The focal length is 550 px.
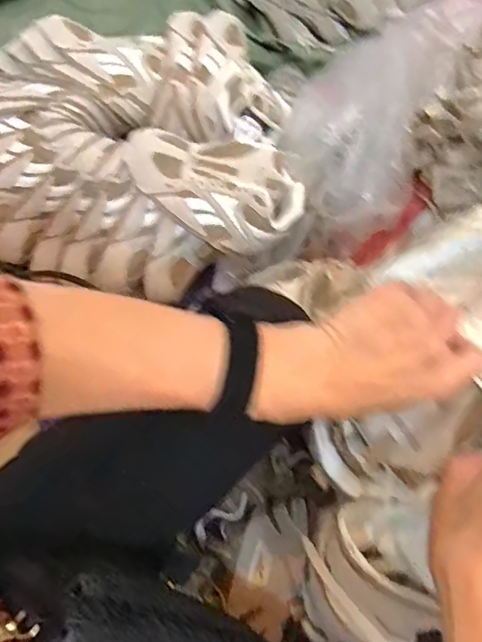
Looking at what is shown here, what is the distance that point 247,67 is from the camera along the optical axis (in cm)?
73.5

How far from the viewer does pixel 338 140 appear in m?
0.774

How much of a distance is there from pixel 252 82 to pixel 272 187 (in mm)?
153

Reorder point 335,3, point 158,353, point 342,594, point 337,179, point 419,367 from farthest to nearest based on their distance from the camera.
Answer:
point 335,3
point 337,179
point 342,594
point 419,367
point 158,353

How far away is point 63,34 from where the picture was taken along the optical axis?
2.488 ft

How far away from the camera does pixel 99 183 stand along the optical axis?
71.9 cm

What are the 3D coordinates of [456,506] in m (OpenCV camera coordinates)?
(0.118, 0.102, 0.315)

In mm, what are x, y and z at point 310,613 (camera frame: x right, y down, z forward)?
(54, 232, 454)

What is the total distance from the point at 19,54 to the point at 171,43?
8.78 inches

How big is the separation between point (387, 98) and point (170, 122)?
33.7cm

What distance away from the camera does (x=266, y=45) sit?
87.2cm

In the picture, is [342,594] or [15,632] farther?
[342,594]

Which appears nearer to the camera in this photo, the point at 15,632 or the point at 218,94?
the point at 15,632

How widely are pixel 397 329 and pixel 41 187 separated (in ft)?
1.904

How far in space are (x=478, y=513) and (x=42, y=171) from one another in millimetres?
651

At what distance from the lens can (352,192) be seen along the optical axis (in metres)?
0.789

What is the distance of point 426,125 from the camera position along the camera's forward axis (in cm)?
80.5

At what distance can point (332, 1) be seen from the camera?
2.935ft

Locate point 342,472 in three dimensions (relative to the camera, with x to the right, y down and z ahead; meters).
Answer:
(0.073, 0.109, 0.407)

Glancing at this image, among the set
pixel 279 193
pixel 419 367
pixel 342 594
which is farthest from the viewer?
pixel 279 193

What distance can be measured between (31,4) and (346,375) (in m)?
0.956

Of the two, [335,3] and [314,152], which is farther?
[335,3]

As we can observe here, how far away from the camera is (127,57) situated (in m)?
0.741
